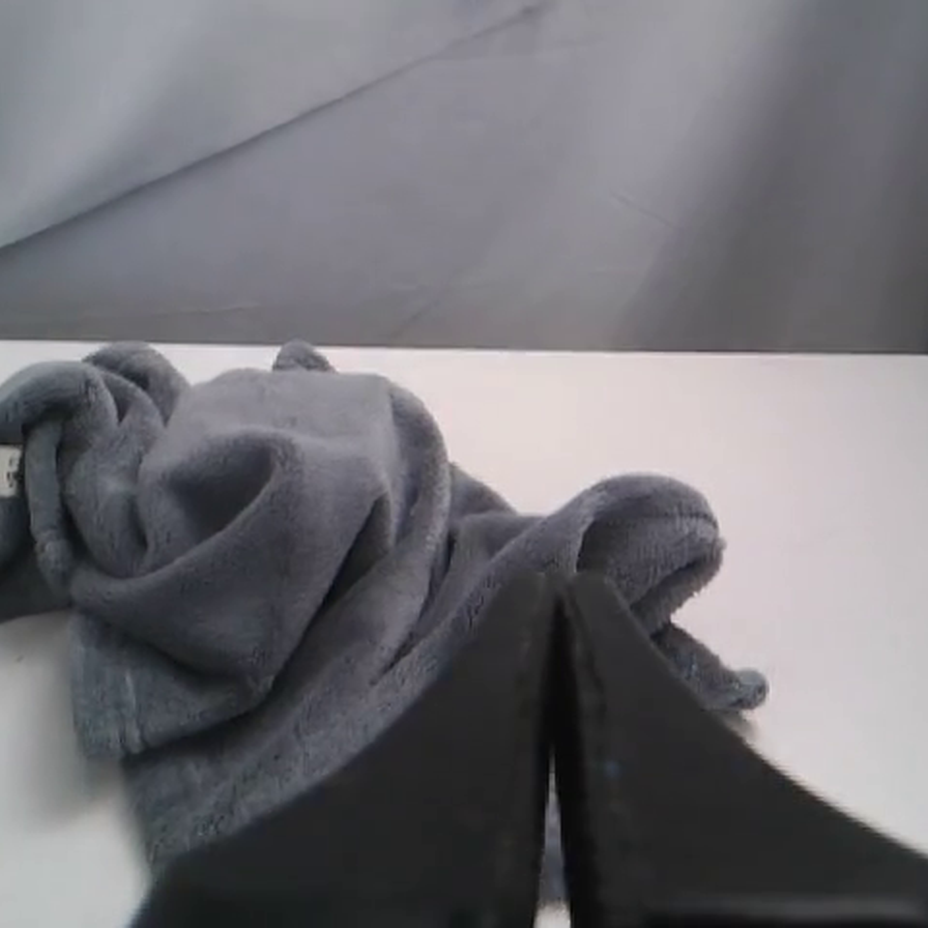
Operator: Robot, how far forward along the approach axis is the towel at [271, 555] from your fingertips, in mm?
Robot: 225 mm
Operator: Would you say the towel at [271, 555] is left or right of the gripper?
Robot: Left
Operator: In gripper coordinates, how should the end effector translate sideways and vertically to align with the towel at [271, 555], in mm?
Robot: Left: 103 mm; down: 100 mm
